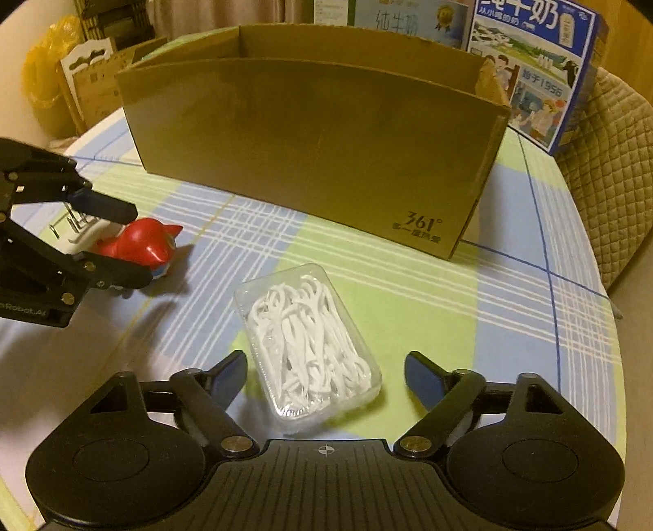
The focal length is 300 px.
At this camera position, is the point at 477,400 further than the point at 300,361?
No

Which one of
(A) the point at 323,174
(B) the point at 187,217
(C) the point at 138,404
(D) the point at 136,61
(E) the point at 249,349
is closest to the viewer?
(C) the point at 138,404

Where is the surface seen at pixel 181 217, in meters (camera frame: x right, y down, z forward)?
(-0.130, -0.059, 0.248)

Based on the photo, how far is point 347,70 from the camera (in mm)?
140

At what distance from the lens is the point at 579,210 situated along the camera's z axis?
1.592 ft

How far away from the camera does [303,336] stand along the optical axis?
6.22 inches

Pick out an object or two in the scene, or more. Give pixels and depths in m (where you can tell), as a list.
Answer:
- cardboard box (310, 139): 0.188 m
- quilted chair (612, 172)

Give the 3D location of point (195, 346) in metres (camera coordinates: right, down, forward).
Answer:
(-0.081, 0.040, 0.176)

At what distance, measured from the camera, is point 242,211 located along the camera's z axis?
0.25 m

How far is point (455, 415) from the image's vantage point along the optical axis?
0.07 meters

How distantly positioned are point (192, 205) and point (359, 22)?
0.35m

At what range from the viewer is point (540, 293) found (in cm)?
20.9

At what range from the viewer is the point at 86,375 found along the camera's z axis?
15.5 centimetres

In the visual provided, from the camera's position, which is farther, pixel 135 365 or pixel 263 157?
pixel 263 157

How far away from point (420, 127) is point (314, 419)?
16.6 centimetres

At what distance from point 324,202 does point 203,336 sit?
132mm

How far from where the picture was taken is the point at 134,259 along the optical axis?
0.574 feet

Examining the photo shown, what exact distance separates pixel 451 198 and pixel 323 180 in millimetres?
91
